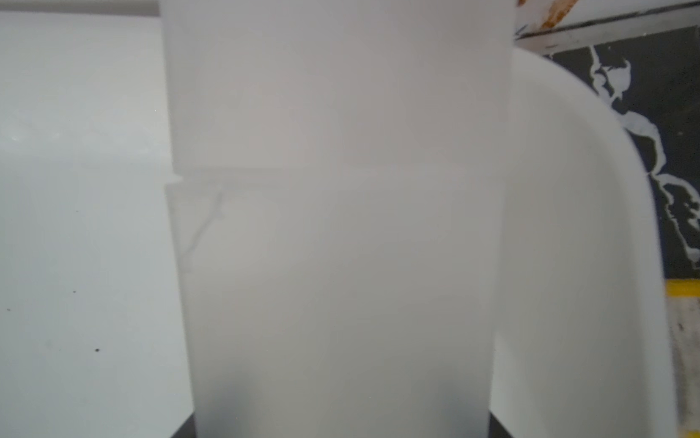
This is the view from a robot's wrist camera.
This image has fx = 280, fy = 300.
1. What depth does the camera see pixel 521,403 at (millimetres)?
roughly 115 millimetres
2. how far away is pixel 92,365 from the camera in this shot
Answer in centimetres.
roughly 13.6 centimetres
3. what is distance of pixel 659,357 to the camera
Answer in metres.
roughly 0.081 metres
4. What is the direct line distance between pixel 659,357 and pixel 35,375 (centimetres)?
roughly 25.3 centimetres
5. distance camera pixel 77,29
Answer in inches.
roughly 4.1 inches
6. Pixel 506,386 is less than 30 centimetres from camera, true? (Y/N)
Y
